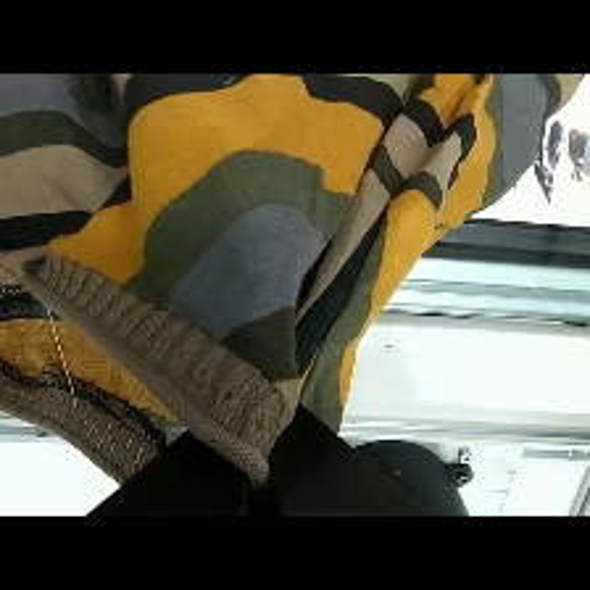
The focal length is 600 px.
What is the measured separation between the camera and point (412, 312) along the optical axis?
392mm

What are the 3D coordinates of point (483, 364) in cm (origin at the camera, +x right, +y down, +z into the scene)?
(15.5, 2.5, 41.2)

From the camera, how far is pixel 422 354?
0.41 metres

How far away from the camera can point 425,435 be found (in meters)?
0.43

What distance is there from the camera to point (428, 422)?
0.43 m

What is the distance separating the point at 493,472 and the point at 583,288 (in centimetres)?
15.2

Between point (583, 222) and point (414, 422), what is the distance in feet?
0.56

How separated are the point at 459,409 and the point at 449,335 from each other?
6.1 centimetres

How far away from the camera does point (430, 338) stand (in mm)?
402

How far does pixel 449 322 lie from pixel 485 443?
10.7cm

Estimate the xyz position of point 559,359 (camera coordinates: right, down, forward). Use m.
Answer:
(0.206, 0.022, 0.411)

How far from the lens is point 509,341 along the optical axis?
1.325 ft

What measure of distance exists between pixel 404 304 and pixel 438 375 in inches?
2.43

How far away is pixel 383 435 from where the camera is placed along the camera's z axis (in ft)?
1.42

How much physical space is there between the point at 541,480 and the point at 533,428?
5.2cm

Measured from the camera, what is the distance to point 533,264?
379mm

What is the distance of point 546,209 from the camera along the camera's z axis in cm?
36.4

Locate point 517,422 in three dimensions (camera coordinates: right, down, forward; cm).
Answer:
(18.8, 6.8, 43.4)
